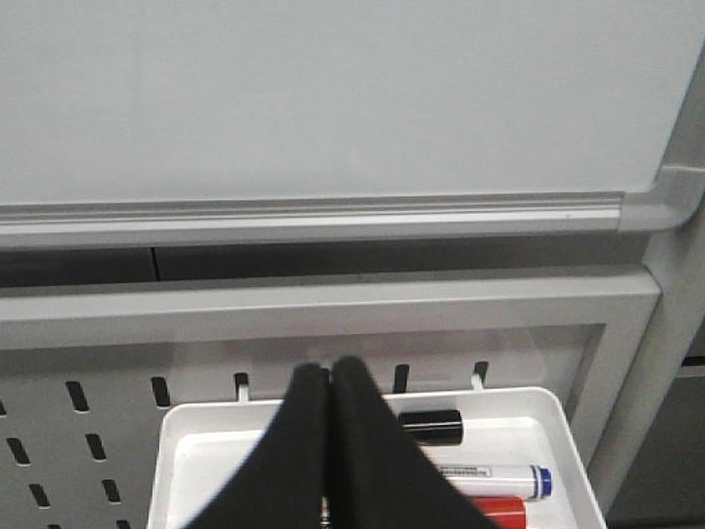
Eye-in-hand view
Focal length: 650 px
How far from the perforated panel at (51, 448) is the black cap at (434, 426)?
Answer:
0.200 meters.
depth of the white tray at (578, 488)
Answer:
0.312 meters.
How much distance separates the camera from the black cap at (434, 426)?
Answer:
0.338 meters.
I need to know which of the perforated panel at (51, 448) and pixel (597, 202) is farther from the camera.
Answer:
The perforated panel at (51, 448).
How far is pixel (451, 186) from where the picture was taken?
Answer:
0.254 meters.
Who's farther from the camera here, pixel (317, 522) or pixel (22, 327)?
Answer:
Pixel (22, 327).
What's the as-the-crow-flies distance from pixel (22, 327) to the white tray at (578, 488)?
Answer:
0.257 meters.
